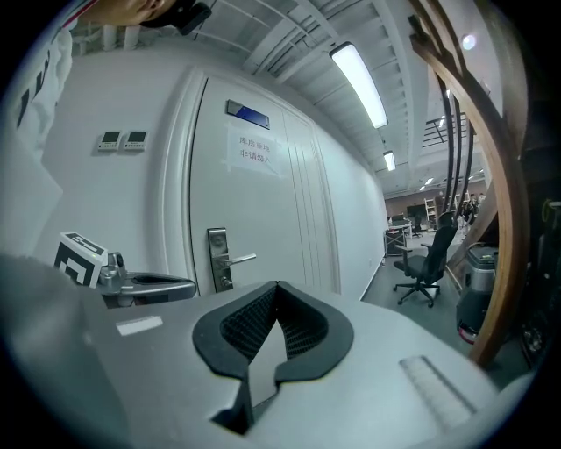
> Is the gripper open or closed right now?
It looks open.
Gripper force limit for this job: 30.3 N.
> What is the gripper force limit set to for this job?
The gripper force limit is set to 30.3 N.
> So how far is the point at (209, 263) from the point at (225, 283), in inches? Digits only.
3.8
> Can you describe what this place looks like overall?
It is an indoor space with a pale door in a white wall, carrying a blue plate and a paper notice. To the right, a more open work area holds a dark swivel chair, curved wooden pieces and assorted equipment. Long bright lights hang from the exposed ceiling.
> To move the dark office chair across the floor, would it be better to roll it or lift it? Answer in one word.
Roll
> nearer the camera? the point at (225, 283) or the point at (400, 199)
point at (225, 283)
